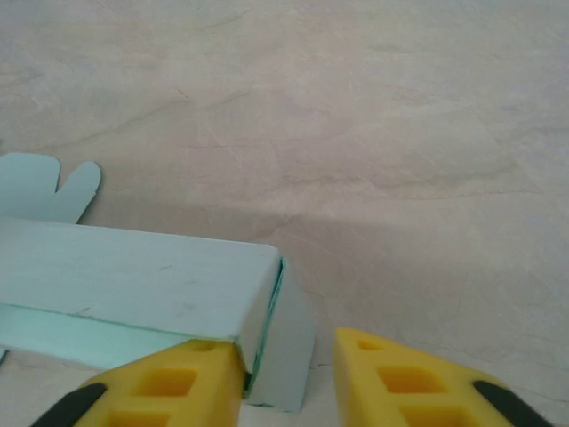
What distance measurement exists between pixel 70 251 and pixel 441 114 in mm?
255

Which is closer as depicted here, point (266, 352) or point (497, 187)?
point (266, 352)

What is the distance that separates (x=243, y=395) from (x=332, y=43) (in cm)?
32.3

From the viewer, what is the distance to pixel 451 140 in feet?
0.809

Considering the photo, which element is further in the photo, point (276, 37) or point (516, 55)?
point (276, 37)

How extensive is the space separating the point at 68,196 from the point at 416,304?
27.0 cm

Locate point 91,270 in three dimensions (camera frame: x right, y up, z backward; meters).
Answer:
(-0.059, -0.017, -0.107)

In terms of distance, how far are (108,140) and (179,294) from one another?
26.5 cm

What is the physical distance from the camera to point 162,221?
252mm

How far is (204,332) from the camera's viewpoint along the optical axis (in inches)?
3.22

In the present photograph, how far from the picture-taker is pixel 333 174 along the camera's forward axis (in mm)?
248

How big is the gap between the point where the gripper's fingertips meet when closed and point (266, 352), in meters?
0.013

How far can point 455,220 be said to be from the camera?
0.700ft

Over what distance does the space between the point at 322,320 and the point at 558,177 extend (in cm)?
17.4

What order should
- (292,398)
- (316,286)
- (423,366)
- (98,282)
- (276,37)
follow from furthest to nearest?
(276,37), (316,286), (292,398), (98,282), (423,366)

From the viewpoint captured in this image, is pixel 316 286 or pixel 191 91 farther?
pixel 191 91

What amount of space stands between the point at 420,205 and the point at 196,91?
226mm

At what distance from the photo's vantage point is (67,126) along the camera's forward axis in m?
0.332

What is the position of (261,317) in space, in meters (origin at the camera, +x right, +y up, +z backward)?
(-0.005, -0.028, -0.097)

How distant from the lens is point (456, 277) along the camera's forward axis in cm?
19.5

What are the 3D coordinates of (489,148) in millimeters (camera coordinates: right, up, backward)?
(143, 46, -237)

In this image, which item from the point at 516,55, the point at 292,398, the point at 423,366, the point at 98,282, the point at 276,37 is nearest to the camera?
the point at 423,366

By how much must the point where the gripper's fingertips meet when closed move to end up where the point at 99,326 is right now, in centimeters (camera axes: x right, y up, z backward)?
(-5.0, 0.5, 0.0)

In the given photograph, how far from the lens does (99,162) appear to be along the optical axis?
0.297m

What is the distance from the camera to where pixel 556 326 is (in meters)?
0.174

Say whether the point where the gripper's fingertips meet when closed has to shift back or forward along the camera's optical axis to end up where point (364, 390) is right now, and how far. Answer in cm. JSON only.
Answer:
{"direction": "back", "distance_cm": 3.2}

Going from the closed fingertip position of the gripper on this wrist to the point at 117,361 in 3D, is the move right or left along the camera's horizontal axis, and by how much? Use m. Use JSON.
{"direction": "left", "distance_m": 0.045}
